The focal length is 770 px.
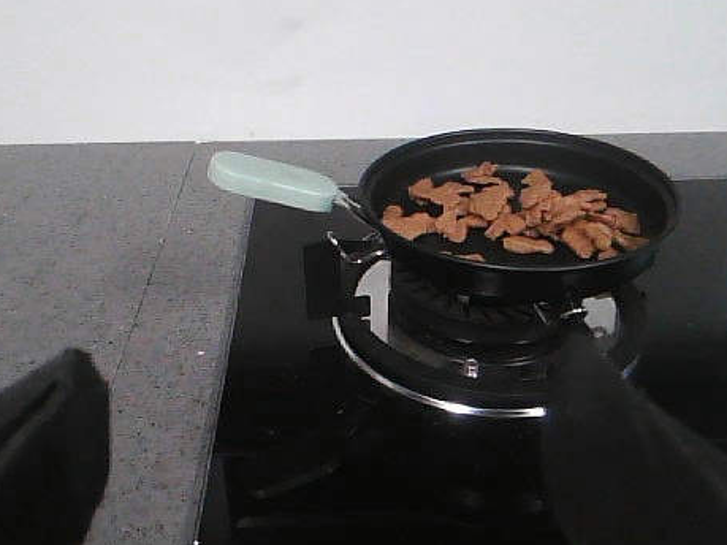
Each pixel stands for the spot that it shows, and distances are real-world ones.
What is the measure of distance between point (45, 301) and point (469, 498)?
29.2 centimetres

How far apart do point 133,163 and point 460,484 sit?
1.379 ft

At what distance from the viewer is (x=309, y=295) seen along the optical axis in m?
0.429

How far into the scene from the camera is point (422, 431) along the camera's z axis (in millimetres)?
387

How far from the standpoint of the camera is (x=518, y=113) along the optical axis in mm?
692

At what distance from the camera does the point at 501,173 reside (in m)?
0.481

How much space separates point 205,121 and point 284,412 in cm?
36.3

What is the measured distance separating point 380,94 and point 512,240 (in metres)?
0.310

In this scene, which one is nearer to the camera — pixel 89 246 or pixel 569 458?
pixel 569 458

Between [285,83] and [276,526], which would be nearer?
[276,526]

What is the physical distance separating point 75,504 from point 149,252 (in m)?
0.452

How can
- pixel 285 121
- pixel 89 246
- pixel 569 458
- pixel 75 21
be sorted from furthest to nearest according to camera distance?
pixel 285 121, pixel 75 21, pixel 89 246, pixel 569 458

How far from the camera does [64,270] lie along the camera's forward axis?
516 millimetres

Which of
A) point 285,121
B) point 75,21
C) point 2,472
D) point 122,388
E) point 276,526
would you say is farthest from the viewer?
point 285,121

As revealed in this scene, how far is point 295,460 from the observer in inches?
14.70

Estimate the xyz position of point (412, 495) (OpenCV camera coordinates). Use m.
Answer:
(0.022, 0.100, 0.355)

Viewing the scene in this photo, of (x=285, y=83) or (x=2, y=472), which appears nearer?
(x=2, y=472)

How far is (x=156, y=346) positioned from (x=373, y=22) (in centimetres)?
33.8

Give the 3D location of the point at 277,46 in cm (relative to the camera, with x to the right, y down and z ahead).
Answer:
(-7.2, -19.0, 64.6)

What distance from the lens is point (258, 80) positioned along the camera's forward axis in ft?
2.170

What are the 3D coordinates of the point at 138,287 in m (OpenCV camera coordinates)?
(-0.145, 0.010, 0.501)

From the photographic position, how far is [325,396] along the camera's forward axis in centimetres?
41.0

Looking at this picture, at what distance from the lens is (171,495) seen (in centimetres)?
36.1
